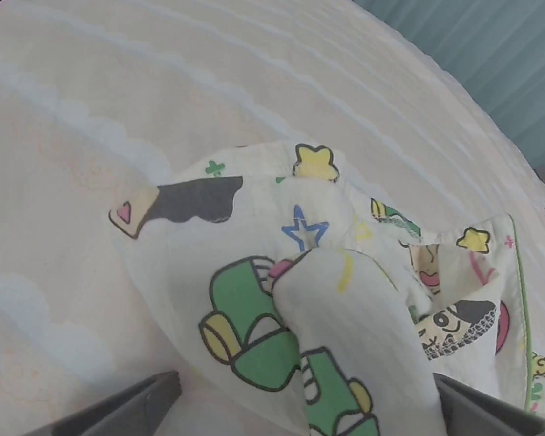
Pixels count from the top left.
How far into the scene is point column 415, row 67, counting from the camera? Answer in a sentence. -> From the viewpoint of this photo, point column 415, row 67 is 17.6 in away.
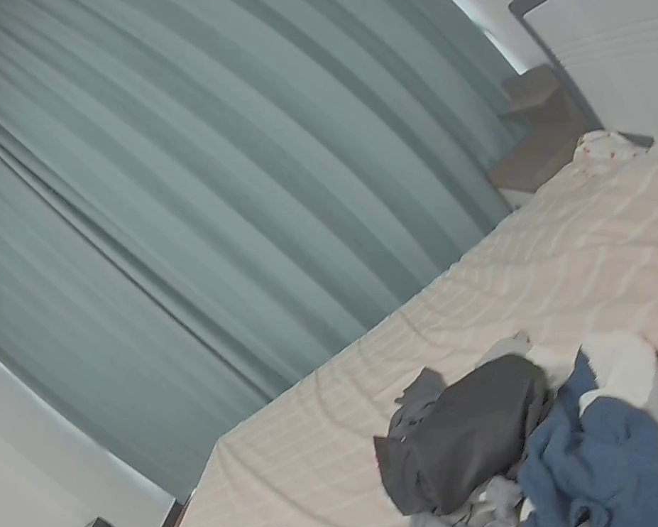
How far into the scene is point column 451, row 145, counting from the camera? Answer in a sentence. -> From the viewpoint of this photo, point column 451, row 145 is 54.3 in away.
